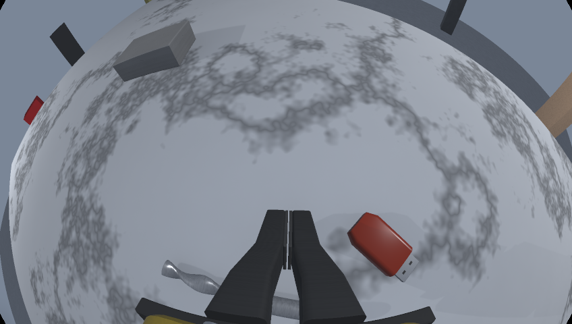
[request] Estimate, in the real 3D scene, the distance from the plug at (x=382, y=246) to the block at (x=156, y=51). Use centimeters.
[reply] 24 cm
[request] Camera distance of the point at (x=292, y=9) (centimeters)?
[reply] 22 cm
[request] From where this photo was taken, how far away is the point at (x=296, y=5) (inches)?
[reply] 9 in
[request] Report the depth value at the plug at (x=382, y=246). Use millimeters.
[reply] 85 mm
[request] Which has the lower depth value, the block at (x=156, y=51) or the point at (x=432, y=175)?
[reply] the point at (x=432, y=175)
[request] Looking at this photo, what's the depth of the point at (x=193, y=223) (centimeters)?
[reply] 11 cm
